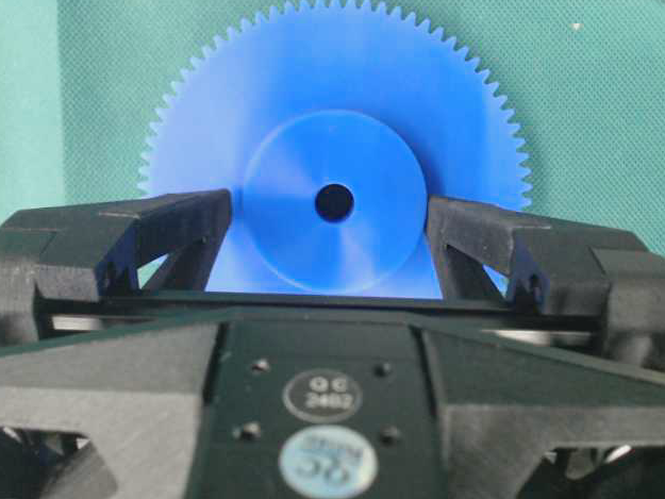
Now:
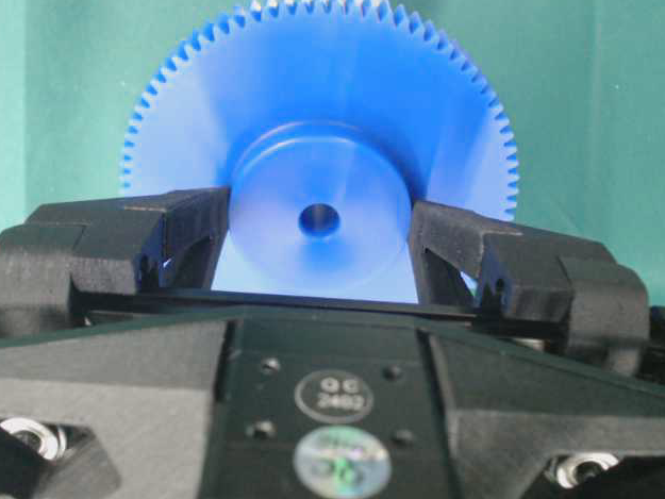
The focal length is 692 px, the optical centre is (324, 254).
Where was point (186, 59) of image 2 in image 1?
moved
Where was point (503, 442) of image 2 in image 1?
moved
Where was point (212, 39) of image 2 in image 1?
moved
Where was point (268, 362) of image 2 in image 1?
moved
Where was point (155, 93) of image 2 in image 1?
moved
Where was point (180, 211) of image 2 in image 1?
moved
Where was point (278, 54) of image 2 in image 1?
out of view
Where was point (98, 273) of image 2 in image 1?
moved
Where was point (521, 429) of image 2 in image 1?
moved
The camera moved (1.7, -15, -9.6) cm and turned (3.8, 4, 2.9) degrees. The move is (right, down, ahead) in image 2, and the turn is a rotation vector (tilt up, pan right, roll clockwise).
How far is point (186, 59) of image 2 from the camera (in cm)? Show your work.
Same point in image 1: it moved, so can't triangulate
Depth by eye: about 17.1 cm
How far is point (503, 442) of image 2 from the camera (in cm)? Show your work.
Same point in image 1: it moved, so can't triangulate
Depth by eye: about 8.5 cm
